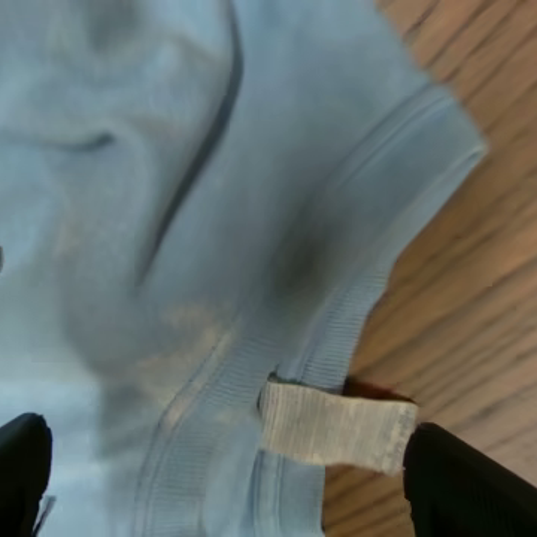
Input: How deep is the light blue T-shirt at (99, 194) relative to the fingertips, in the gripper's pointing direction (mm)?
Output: 67 millimeters.
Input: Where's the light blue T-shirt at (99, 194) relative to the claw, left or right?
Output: Left.
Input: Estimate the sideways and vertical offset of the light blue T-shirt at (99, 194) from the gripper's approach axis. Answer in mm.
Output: Left by 38 millimeters, then up by 29 millimeters.
